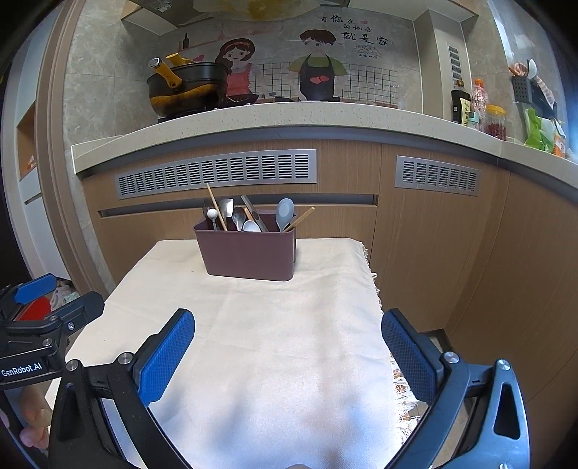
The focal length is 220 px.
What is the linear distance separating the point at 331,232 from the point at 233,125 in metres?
0.35

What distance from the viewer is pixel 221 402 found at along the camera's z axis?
0.21 metres

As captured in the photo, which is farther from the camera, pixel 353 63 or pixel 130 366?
pixel 353 63

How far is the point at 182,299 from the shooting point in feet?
1.21

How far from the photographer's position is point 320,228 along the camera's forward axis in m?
0.55

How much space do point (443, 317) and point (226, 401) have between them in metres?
0.84

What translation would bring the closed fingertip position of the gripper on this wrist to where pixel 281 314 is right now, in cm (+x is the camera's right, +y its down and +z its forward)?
(-1.1, 7.2, 21.0)

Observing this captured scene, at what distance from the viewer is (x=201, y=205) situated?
547mm

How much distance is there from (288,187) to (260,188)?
0.215ft

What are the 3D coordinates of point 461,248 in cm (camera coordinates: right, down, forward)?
(54.2, 1.1, 54.2)

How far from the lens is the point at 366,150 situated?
0.45 metres

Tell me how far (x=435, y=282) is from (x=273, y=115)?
2.214 feet

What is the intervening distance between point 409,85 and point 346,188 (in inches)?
32.92

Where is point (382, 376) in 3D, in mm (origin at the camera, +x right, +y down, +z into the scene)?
(116, 163, 221)

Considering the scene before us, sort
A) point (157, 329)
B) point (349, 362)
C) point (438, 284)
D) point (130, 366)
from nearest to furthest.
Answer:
point (130, 366) < point (349, 362) < point (157, 329) < point (438, 284)

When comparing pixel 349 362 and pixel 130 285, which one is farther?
pixel 130 285

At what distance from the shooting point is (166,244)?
22.19 inches

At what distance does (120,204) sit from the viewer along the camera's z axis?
0.54 metres

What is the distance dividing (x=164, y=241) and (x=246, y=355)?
45.8cm

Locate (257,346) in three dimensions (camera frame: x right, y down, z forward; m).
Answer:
(-0.042, 0.141, 0.284)

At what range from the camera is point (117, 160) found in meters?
0.48

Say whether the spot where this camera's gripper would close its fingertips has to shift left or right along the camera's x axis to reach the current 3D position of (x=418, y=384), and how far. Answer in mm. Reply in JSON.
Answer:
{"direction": "right", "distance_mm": 50}

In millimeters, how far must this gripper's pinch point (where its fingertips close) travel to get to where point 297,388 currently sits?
165

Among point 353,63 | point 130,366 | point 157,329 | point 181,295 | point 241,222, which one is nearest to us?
point 130,366

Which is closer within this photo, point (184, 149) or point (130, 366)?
point (130, 366)

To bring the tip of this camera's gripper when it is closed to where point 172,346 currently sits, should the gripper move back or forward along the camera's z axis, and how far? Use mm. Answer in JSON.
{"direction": "back", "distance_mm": 47}

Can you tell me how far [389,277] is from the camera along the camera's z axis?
0.61 metres
